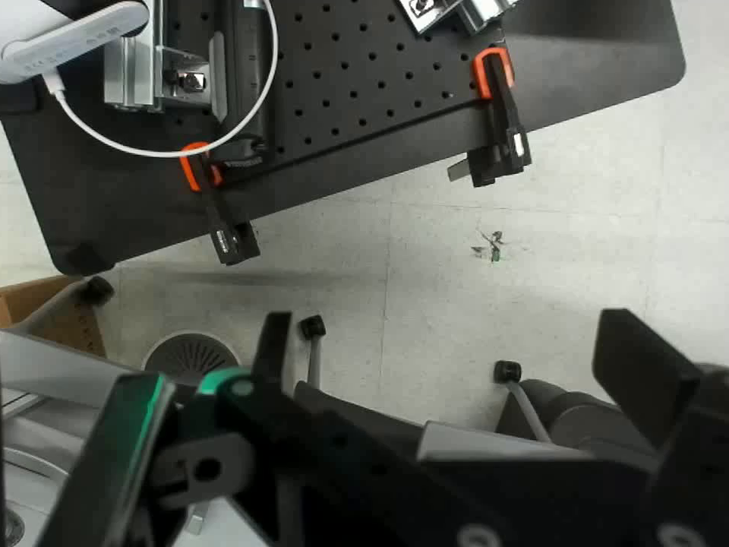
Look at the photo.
Can you tell how far the surface at (391, 33) is from the camera?
=> Approximately 47.9 cm
Can you tell me whether the black tabletop at (355, 164) or the brown cardboard box at (74, 327) is closer to the camera?
=> The black tabletop
Looking at this photo, what's the depth of the surface at (671, 199)?
=> Approximately 130.7 cm
Range to the surface at (493, 241)?
=> Approximately 130.1 cm
What distance is the surface at (64, 406) from the camera at?
=> Approximately 62.0 cm
Checking: how far is the surface at (4, 194) from my camera right now?
=> Approximately 126.7 cm
